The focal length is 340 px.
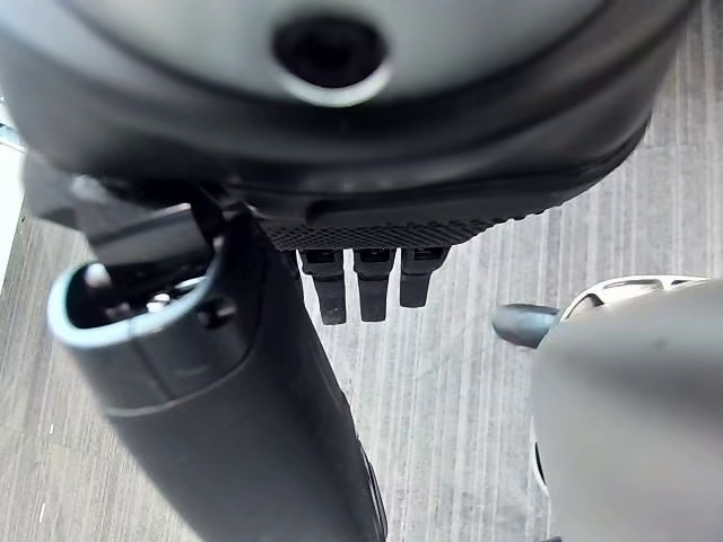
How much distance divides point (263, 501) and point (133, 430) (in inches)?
1.19

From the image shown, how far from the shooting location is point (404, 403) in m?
0.662

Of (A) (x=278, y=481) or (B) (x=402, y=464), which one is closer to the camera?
(A) (x=278, y=481)

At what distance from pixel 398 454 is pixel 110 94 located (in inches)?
28.21

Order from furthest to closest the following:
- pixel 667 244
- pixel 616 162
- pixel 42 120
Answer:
pixel 667 244 → pixel 616 162 → pixel 42 120

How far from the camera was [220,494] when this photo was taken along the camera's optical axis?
2.65 inches

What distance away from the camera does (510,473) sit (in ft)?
1.894

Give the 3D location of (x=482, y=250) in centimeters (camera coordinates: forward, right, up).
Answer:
(63.1, 22.6, 6.1)

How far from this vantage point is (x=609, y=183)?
576 mm

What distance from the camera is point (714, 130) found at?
536mm

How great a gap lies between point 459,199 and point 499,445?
63.2 cm

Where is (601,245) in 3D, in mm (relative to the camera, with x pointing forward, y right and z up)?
(570, 402, 62)

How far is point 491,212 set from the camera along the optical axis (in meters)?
0.077

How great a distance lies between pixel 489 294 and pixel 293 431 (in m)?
0.600

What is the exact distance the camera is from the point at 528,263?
60.2 centimetres

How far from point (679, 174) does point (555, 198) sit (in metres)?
0.685

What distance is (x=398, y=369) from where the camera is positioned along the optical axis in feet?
2.207

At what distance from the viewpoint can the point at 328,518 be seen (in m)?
0.085

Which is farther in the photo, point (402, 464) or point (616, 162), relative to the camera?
point (402, 464)

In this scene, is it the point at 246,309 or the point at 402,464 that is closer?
the point at 246,309

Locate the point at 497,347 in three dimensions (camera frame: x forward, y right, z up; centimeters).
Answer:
(60.5, 24.3, -11.4)

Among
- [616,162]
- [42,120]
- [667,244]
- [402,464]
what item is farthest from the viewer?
[402,464]

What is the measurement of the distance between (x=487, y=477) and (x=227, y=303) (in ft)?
2.200
